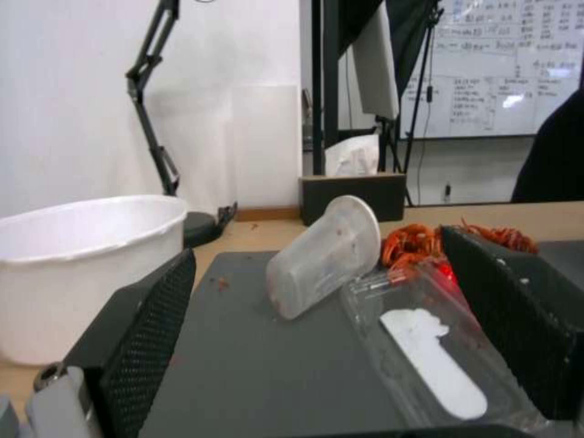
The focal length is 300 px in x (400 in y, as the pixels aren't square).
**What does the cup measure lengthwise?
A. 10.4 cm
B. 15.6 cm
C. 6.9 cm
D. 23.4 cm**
B. 15.6 cm

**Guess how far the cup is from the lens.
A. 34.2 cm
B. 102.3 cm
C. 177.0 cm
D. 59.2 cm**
A. 34.2 cm

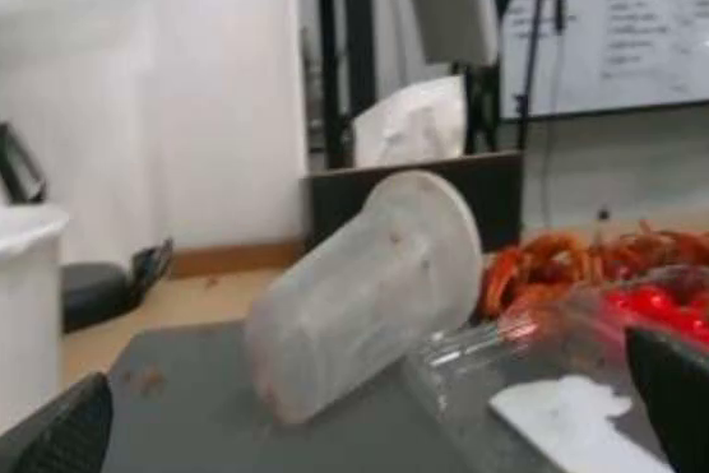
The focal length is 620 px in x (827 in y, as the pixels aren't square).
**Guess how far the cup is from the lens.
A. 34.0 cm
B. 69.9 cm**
A. 34.0 cm

